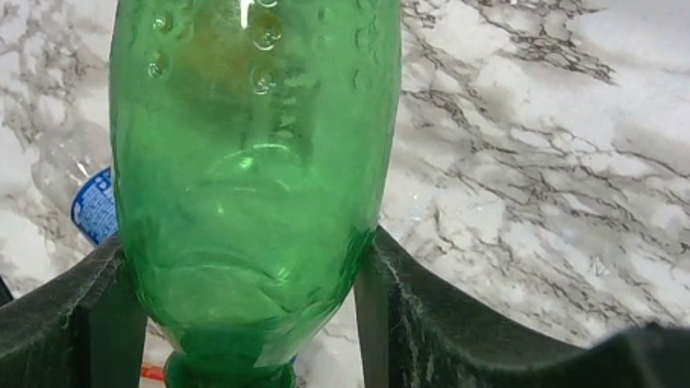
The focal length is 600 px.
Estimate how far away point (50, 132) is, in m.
0.500
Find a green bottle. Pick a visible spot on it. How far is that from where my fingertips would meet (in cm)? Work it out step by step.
Where the fingertips would meet: pixel (258, 235), depth ≈ 14.9 cm
Green bottle: pixel (255, 88), depth ≈ 9.9 cm
Ahead = object depth - fingertip depth = 9.9 - 14.9 = -5.0 cm
Right of the fingertips ≈ 0.1 cm
Down from the fingertips ≈ -3.1 cm
Total distance = √(ahead² + right² + down²) = √((-5.0)² + 0.1² + (-3.1)²) = 5.9 cm
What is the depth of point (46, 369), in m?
0.080
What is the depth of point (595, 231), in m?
0.326
